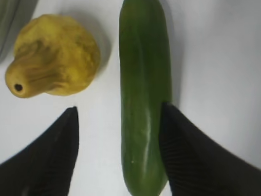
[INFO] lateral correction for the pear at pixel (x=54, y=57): left
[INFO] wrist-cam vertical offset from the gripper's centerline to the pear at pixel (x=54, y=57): up by 0.9 centimetres
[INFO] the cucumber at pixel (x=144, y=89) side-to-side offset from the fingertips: right by 2.0 centimetres
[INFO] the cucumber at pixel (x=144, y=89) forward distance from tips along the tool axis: 6.0 centimetres
